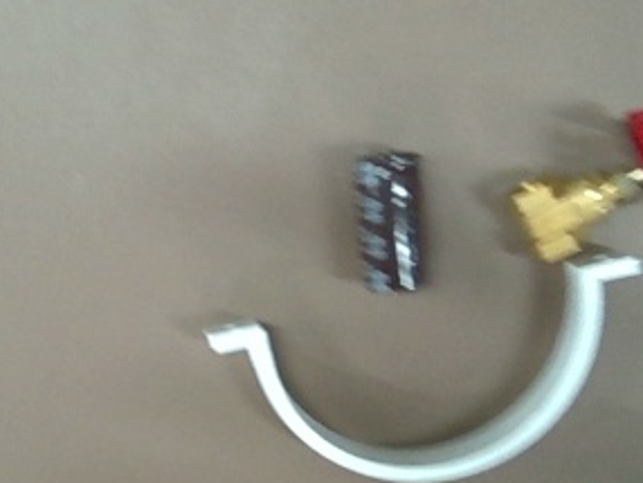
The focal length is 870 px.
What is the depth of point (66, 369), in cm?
44.0
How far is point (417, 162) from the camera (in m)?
0.39
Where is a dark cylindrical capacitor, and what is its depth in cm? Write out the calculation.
Location: (387, 176)
Opposite edges: (385, 154), (395, 290)
Size in pixels = sqrt((395 - 385)^2 + (290 - 154)^2) = 136 px
Actual size ≈ 6.2 cm
Distance from the camera = focal length * actual size / size in pixels = 870 * 6.2 / 136 = 39.7 cm
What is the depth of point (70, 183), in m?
0.42
